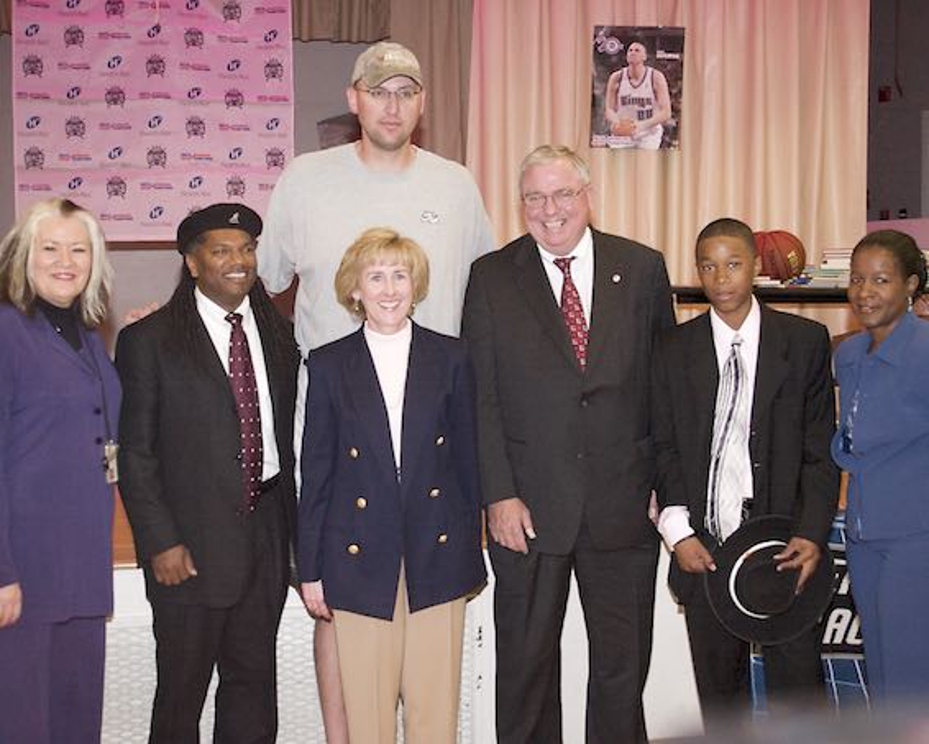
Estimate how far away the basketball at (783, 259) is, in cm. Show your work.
Edge pixels: (781, 229), (781, 282)
True size ≈ 23.7 cm
Size in pixels = 282 - 229 = 53 px
Focal length ≈ 1130 px
Depth = focal length × true size / size in pixels = 1130 × 23.7 / 53 = 505.3 cm
